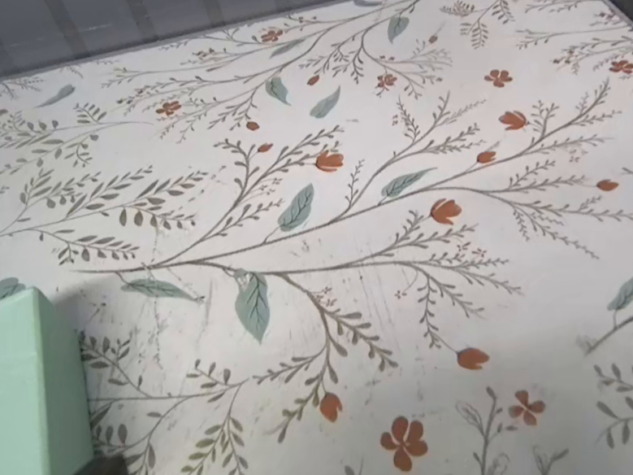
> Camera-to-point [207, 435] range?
8.8 in
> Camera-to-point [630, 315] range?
8.3 in
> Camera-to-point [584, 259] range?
9.1 in
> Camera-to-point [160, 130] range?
14.1 in
